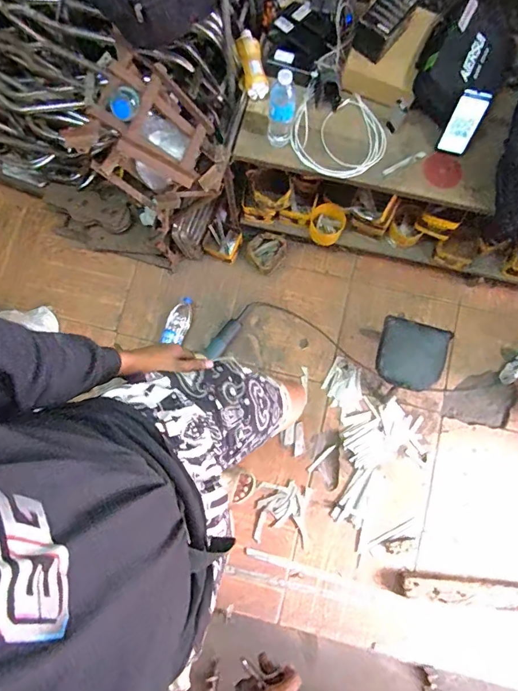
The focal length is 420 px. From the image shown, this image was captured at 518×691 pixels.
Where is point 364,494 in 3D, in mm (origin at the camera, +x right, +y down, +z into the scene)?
(359, 507, 1416)

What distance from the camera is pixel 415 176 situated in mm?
1117

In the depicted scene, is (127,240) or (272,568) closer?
(272,568)

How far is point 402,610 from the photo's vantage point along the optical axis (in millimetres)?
1353

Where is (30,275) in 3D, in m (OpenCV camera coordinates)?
(-0.882, -0.271, 1.608)

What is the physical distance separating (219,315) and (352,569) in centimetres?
97.7

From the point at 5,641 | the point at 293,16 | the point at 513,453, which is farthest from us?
the point at 513,453

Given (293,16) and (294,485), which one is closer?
(293,16)

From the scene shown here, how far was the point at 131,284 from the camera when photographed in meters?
1.56

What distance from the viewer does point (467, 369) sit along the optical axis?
1483 mm

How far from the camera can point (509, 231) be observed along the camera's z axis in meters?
1.29

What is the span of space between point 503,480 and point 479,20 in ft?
4.73

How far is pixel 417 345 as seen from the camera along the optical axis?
125.1 centimetres

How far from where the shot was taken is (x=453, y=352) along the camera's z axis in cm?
150.0

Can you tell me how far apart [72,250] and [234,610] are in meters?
1.40

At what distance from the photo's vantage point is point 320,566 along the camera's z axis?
138.5 centimetres

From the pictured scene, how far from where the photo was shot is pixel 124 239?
1554mm

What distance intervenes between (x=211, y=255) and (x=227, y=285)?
0.407ft

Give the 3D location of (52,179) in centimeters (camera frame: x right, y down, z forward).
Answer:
(-78.4, -63.1, 157.8)

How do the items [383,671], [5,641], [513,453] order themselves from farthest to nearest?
[513,453]
[383,671]
[5,641]

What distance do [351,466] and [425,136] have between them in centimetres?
104.2

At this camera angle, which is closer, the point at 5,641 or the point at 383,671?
the point at 5,641

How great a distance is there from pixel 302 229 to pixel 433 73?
57.7 cm
